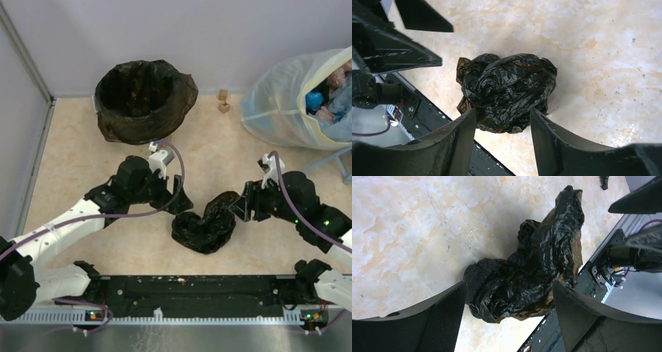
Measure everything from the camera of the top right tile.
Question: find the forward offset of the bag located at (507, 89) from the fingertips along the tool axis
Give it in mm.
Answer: 41 millimeters more.

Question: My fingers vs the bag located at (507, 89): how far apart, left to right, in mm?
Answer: 5 millimeters right, roughly.

